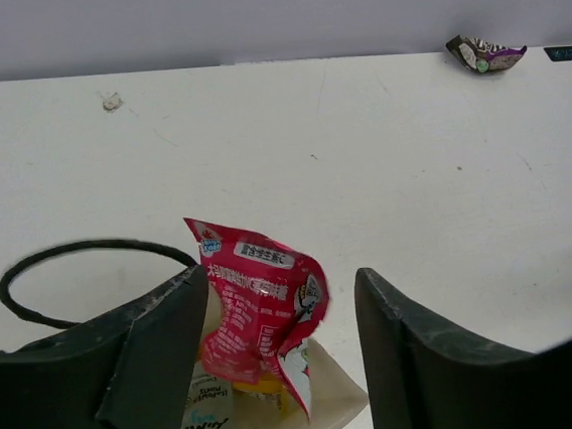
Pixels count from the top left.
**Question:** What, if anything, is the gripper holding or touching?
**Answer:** Possibly a red wrapper; contact is unclear.

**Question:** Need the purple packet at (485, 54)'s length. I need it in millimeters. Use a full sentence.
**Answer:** The physical length of the purple packet at (485, 54) comes to roughly 104 mm.

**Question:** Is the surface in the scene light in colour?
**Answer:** Yes, it is.

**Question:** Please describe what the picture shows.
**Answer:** Two dark gripper fingers are positioned over an open container holding a red wrapper and other items, with a dark curved loop to the left and a small crumpled packet at the far edge of the surface.

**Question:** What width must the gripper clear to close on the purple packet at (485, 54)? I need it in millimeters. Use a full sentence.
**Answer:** The purple packet at (485, 54) measures 50 mm across.

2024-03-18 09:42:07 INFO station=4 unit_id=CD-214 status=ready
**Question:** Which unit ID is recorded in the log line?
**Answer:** The recorded unit ID is CD-214.

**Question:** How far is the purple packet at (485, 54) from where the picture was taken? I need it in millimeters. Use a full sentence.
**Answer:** From the viewpoint of this photo, the purple packet at (485, 54) is 605 mm away.

